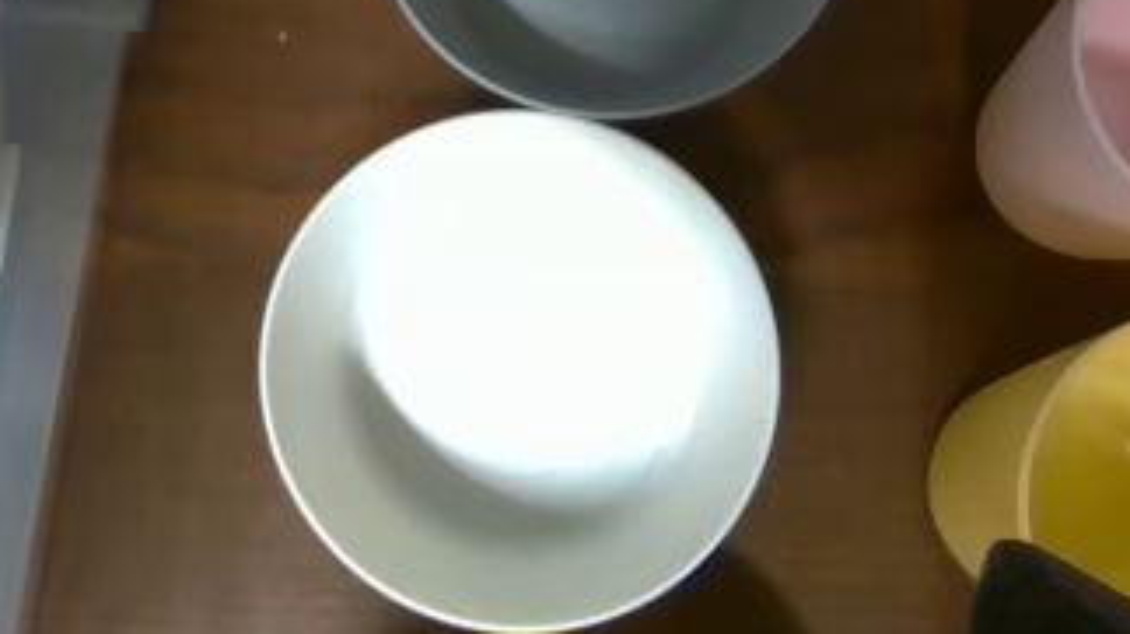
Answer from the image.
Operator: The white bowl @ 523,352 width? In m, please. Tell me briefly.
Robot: The white bowl @ 523,352 is roughly 0.119 m across.
